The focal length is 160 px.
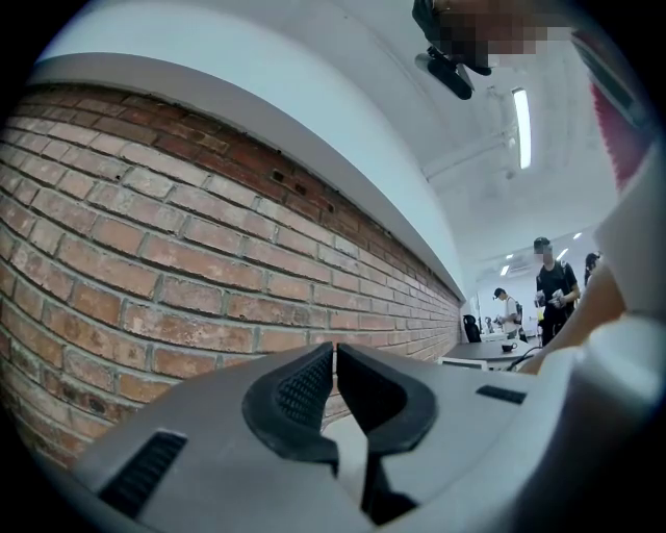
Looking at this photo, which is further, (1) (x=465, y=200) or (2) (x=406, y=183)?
(1) (x=465, y=200)

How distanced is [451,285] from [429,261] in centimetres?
87.9

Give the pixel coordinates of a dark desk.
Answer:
(489,355)

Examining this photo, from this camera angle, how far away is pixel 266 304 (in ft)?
1.005

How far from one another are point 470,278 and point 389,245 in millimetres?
2965

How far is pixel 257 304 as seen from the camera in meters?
0.293

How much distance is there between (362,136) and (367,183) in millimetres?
294

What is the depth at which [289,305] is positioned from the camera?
341 millimetres

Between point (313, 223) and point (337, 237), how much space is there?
0.098 m

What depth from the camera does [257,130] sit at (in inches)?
12.22

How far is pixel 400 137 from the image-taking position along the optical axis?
4.985 ft

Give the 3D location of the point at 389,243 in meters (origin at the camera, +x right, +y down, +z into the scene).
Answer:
(0.287, -0.119, 0.771)

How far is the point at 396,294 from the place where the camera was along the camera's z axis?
70.6cm

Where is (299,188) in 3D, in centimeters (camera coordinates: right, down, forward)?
(-10.3, -23.3, 43.9)

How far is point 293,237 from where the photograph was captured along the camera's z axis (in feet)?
1.284

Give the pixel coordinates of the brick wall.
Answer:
(157, 261)

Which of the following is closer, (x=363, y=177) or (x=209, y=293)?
(x=209, y=293)

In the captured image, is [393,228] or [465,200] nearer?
[393,228]

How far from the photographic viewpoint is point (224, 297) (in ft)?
0.832
